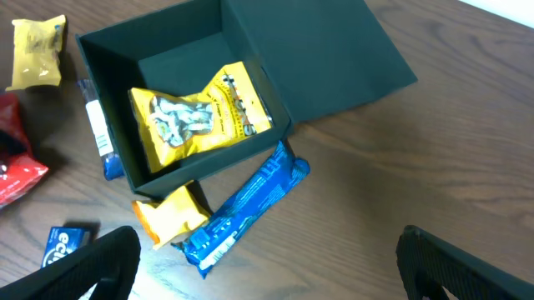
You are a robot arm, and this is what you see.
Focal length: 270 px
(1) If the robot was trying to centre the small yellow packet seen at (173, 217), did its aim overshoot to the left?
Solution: No.
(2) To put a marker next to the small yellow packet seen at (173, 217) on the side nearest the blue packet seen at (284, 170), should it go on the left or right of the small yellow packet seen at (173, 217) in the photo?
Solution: Right.
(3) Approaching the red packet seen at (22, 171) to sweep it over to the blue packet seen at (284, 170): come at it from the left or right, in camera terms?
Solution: Left.
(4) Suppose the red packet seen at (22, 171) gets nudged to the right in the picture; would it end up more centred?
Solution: Yes.
